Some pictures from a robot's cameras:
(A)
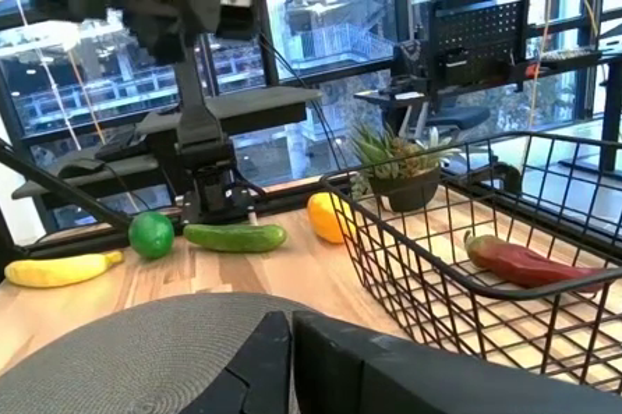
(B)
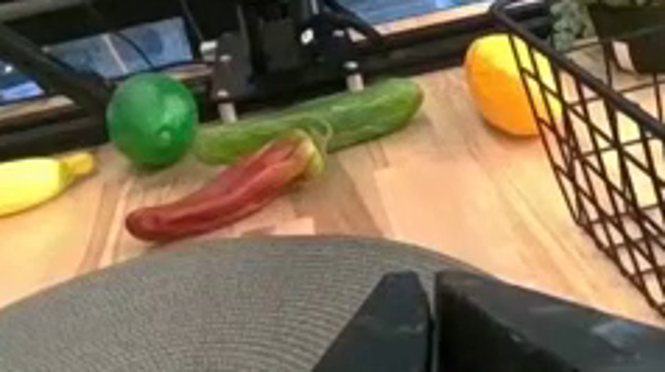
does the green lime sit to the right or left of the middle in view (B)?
left
